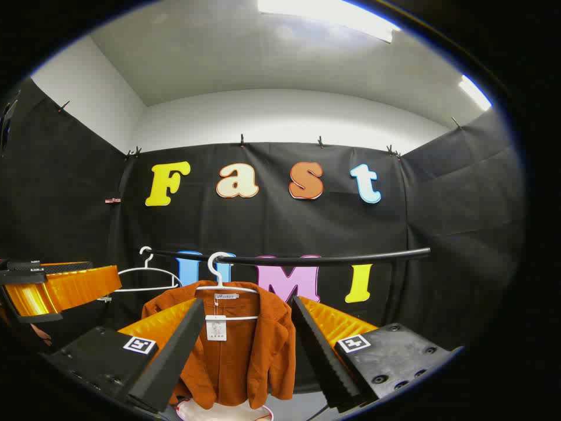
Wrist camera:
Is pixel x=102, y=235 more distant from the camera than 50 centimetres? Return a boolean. True
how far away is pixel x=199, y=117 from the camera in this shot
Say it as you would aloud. One hundred forty-eight centimetres.
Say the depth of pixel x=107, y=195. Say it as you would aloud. Seventy-four centimetres.
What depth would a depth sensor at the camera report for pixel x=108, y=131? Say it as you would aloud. Ninety-nine centimetres.
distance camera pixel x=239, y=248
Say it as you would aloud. Eighty-five centimetres.
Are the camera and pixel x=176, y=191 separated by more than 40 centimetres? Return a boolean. True
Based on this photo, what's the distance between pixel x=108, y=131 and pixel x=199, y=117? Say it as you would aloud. Ninety-two centimetres.
